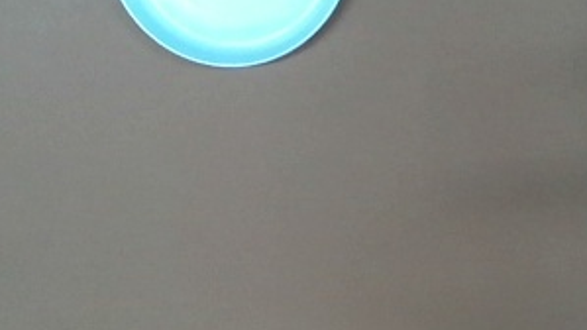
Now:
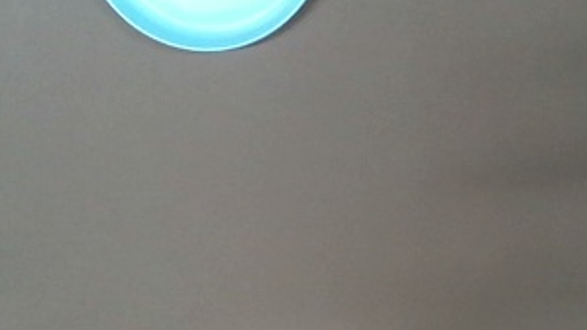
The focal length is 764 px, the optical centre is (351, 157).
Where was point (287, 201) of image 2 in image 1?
[302, 217]
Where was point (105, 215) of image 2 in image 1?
[119, 226]
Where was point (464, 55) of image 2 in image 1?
[481, 77]
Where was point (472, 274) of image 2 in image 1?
[483, 294]
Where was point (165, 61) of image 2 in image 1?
[185, 75]
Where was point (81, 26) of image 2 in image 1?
[102, 38]
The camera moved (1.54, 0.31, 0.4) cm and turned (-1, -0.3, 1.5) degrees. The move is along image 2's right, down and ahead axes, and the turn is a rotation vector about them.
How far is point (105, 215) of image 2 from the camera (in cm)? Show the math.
Same point in image 1: (119, 226)
Lens distortion: small
Corrected for the turn = (119, 226) rotated by (1, 0.3, -1.5) degrees = (125, 218)
Parallax in x = 125 - 105 = 20 px
Pixels from centre = 125 - 351 = -226 px
Depth = (focal length * move right - pixels from centre * move ahead) / parallax = (764 * 1.54 - (-226) * 0.4) / 20 = (1176.56 - (-90.4)) / 20 = 1266.96 / 20 = 63.3 cm
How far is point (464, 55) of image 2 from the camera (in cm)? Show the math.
Same point in image 1: (481, 77)
Lens distortion: small
Corrected for the turn = (481, 77) rotated by (1, 0.3, -1.5) degrees = (483, 60)
Parallax in x = 483 - 464 = 19 px
Pixels from centre = 483 - 351 = 132 px
Depth = (focal length * move right - pixels from centre * move ahead) / parallax = (764 * 1.54 - 132 * 0.4) / 19 = (1176.56 - 52.8) / 19 = 1123.76 / 19 = 59.1 cm
